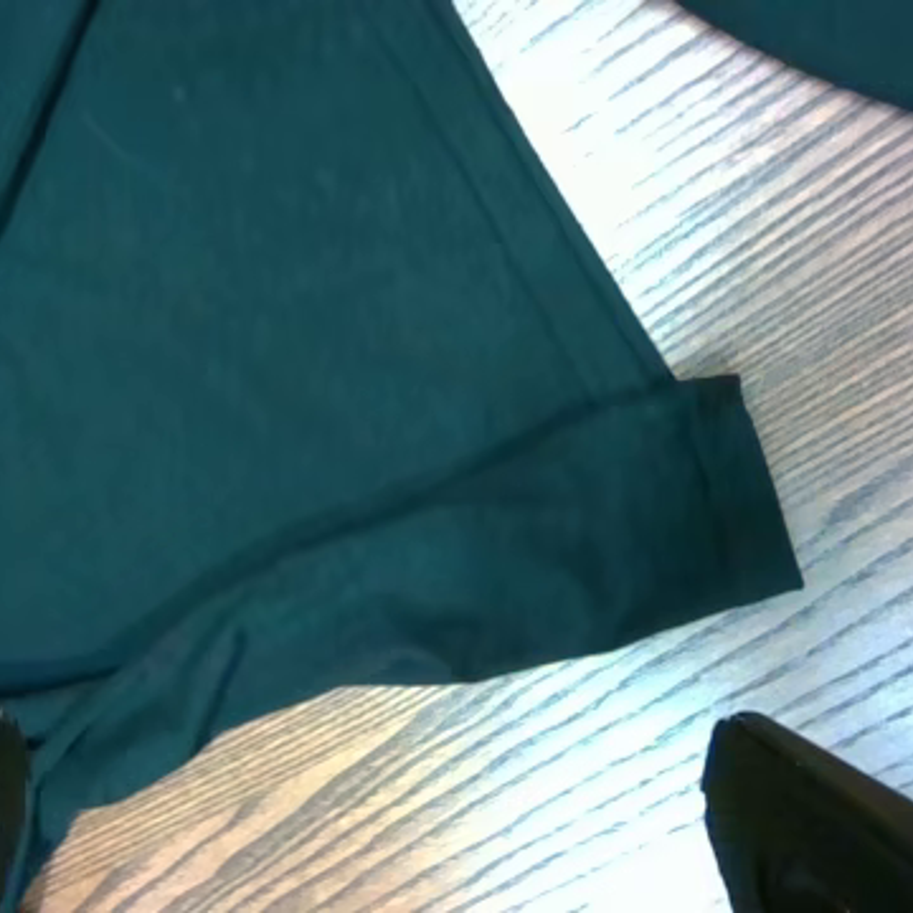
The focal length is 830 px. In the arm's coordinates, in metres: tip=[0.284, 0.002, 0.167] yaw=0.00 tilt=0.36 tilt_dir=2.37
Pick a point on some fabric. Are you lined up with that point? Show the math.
Fabric: pixel (158, 422)
Where the gripper would land: (510, 465)
Offset right in the image ≈ -0.126 m
Offset up in the image ≈ 0.009 m
Image right, in the arm's axes = (cos(yaw), sin(yaw)) = (cos(0.00), sin(0.00)) = (1.000, 0.000)
Image up, in the arm's axes = (-sin(yaw), cos(yaw)) = (0.000, 1.000)
Move = offset right × image right + offset up × image up = -0.126 × (1.000, 0.000) + 0.009 × (0.000, 1.000) = (-0.126, 0.009) m
New position = tip + move = (0.284, 0.002) + (-0.126, 0.009) = (0.158, 0.011) m
Length of the move = √((-0.126)² + 0.009²) = 0.126 m
Lined up (within 0.02 m)? 0.126 ≥ 0.02, so no
